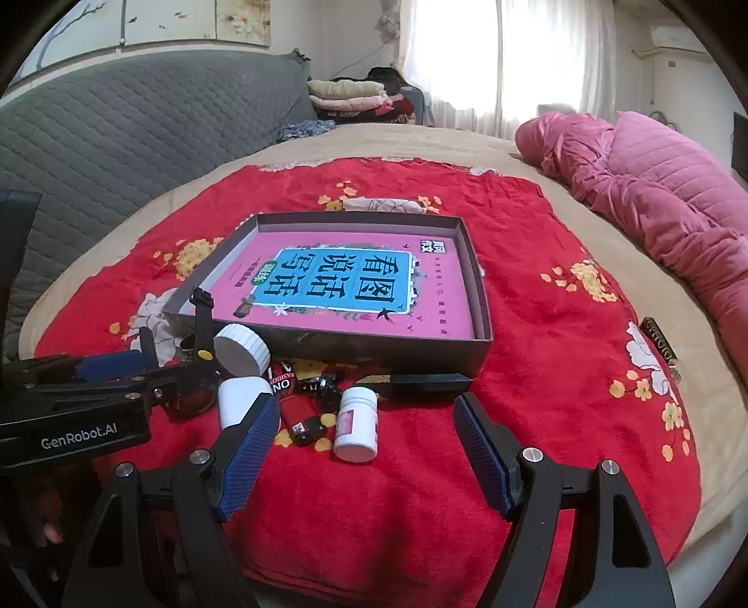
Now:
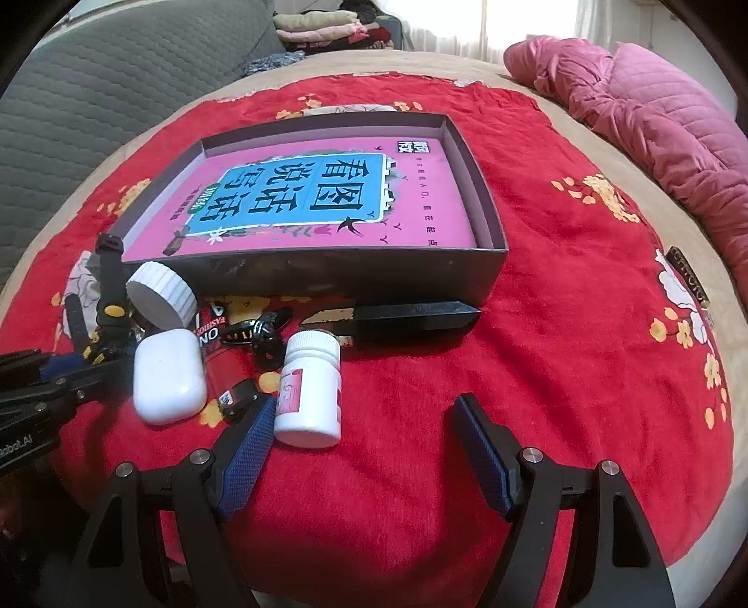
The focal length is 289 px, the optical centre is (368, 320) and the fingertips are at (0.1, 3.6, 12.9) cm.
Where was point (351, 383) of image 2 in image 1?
[385, 423]
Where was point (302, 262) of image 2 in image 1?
[351, 339]
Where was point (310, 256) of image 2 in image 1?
[358, 337]
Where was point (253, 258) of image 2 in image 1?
[314, 333]
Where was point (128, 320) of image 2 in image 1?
[213, 364]
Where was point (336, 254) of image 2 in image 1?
[376, 337]
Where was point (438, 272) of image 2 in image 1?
[447, 352]
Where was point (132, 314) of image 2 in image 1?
[214, 360]
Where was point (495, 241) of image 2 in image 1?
[486, 333]
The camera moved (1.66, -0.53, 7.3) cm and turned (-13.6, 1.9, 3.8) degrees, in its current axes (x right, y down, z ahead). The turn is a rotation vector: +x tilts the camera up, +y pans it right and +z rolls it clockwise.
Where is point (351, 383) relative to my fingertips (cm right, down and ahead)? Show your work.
Match in image 1: (385, 423)
Lens distortion: too large to triangulate
Depth by eye ≈ 13.1 cm
Right of the camera = (x − centre x) × depth / focal length = (351 − 368) × 13.1 / 289 = -0.8 cm
Down from the camera = (y − centre y) × depth / focal length = (383 − 320) × 13.1 / 289 = 2.9 cm
Offset = (right, down, depth) − fingertips = (-0.8, 2.9, 13.1) − (0.1, 3.6, 12.9) = (-0.9, -0.7, 0.2) cm
Is that point where the fingertips would close? yes
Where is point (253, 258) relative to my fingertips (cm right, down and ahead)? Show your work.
Match in image 1: (314, 333)
Lens distortion: too large to triangulate
Depth by eye ≈ 13.4 cm
Right of the camera ≈ -5.8 cm
Down from the camera ≈ -3.1 cm
Offset = (right, down, depth) − fingertips = (-5.8, -3.1, 13.4) − (0.1, 3.6, 12.9) = (-5.9, -6.7, 0.5) cm
Is that point where the fingertips would close? no
